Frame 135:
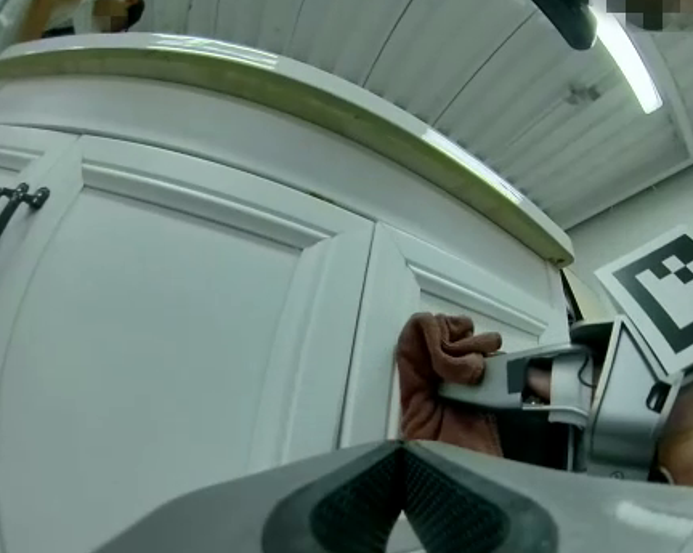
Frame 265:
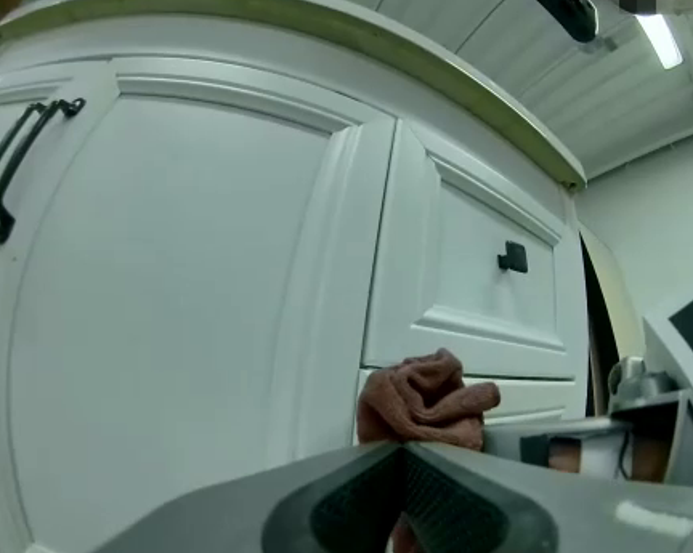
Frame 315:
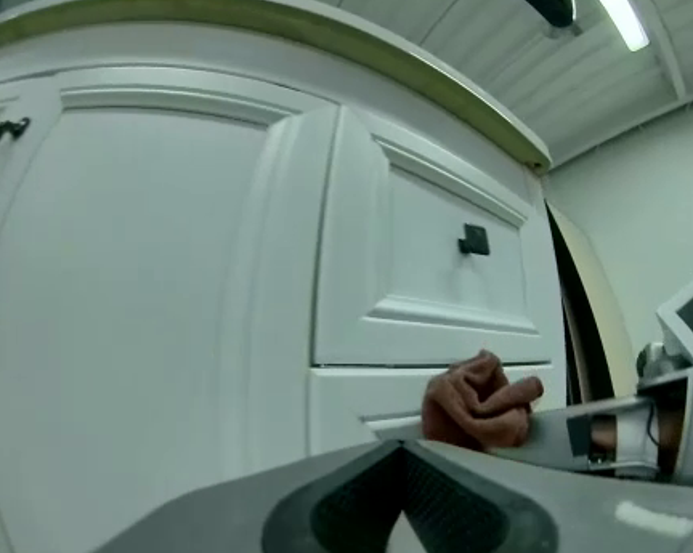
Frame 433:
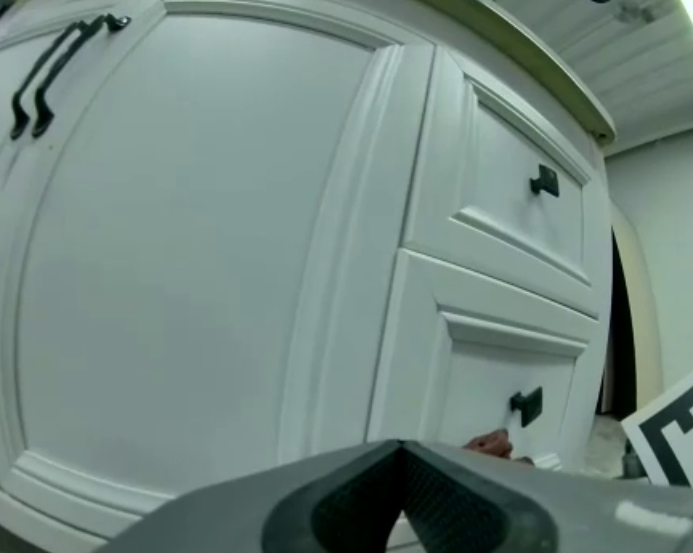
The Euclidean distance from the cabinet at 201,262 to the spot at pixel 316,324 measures 7.2 cm.
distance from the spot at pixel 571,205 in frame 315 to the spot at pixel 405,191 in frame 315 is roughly 300.6 cm
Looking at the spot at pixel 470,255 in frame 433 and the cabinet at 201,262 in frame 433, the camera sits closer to the cabinet at 201,262 in frame 433.
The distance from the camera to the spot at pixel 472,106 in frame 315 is 27.3 cm.
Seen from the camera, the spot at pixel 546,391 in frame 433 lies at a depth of 17.2 cm.
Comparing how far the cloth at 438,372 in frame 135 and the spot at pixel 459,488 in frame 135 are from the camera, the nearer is the spot at pixel 459,488 in frame 135.
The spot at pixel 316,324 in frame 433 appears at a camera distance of 13.2 cm.
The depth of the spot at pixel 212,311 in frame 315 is 13.6 cm.
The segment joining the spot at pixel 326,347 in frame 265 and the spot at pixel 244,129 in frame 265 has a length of 17.2 cm.
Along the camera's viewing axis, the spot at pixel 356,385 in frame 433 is 13.1 cm out.
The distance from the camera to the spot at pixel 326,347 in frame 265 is 14.1 cm.
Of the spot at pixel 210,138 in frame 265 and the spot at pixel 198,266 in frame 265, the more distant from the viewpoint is the spot at pixel 210,138 in frame 265.
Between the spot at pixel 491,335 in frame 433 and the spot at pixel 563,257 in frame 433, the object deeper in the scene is the spot at pixel 563,257 in frame 433.
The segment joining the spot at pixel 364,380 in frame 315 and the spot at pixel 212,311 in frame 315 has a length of 10.0 cm.
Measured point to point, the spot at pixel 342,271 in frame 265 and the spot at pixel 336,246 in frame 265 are 1.8 cm apart.
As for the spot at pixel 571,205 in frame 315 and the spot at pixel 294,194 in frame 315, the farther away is the spot at pixel 571,205 in frame 315.
